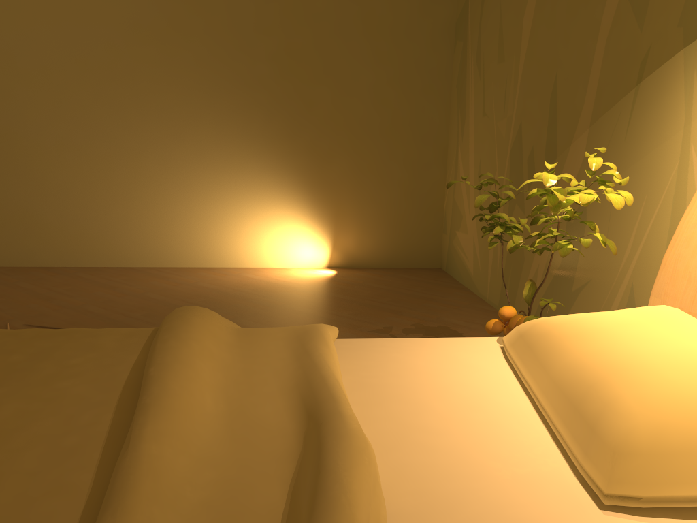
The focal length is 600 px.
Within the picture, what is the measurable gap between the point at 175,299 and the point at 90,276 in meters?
0.89

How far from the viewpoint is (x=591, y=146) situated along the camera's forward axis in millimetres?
2524

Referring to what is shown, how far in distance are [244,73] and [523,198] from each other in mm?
2187

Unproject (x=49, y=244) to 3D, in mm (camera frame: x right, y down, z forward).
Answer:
(-2119, -118, 4275)

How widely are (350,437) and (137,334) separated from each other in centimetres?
90

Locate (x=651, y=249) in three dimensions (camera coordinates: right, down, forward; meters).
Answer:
(1.07, -0.04, 2.12)

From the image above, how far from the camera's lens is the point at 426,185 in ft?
14.9

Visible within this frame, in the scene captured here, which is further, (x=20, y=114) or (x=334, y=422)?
(x=20, y=114)

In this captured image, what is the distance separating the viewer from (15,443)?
101cm

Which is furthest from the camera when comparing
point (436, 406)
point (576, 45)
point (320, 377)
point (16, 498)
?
point (576, 45)

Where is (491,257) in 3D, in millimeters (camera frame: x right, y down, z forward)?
(861, -23, 3629)

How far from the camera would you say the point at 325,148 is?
4.40 m

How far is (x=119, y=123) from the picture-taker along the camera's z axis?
418 centimetres

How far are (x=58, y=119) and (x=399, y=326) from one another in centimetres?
277

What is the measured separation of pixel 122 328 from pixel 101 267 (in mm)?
2945

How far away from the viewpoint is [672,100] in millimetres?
2020

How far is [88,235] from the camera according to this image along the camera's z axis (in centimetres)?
430

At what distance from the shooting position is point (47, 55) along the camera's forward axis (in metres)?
4.04

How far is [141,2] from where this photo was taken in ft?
13.3

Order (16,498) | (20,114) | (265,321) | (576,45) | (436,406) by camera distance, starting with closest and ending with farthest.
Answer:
(16,498) < (436,406) < (576,45) < (265,321) < (20,114)

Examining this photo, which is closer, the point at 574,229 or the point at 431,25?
the point at 574,229

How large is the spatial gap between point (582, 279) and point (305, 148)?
2396mm

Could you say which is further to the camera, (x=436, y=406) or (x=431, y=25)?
(x=431, y=25)
